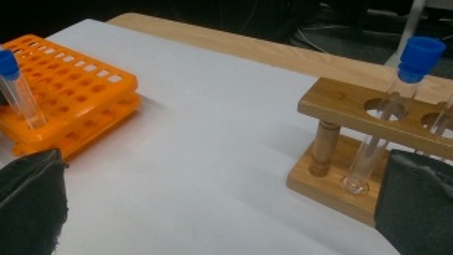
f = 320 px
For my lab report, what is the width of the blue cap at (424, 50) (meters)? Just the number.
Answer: 0.015
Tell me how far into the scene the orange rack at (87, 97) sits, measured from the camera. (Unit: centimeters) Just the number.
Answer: 31.3
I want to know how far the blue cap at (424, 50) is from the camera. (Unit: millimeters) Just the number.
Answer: 154
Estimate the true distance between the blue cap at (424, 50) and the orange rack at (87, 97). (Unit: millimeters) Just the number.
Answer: 266
